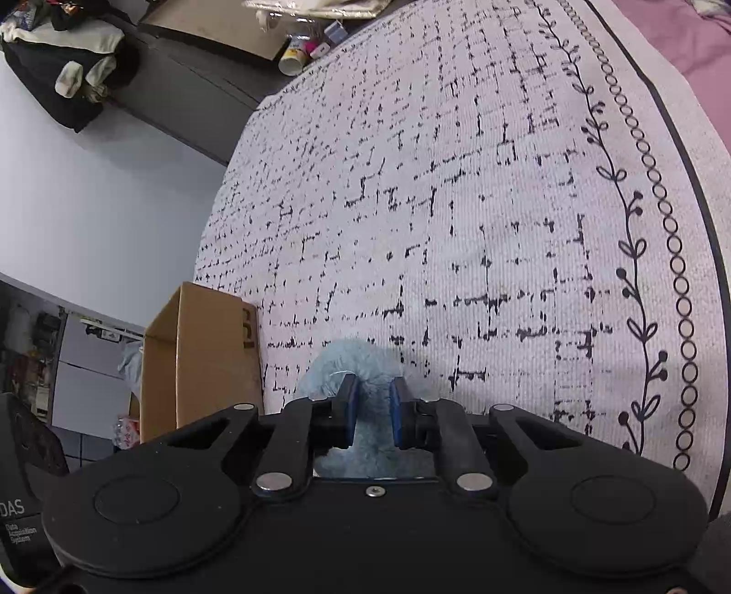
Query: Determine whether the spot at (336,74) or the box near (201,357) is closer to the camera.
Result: box near (201,357)
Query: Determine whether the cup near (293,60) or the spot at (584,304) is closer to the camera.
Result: spot at (584,304)
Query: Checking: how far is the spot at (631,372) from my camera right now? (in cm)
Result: 13.0
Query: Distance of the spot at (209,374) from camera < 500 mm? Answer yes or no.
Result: yes
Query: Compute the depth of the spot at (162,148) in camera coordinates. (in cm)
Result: 130.2
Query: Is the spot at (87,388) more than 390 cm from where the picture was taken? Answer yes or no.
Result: no
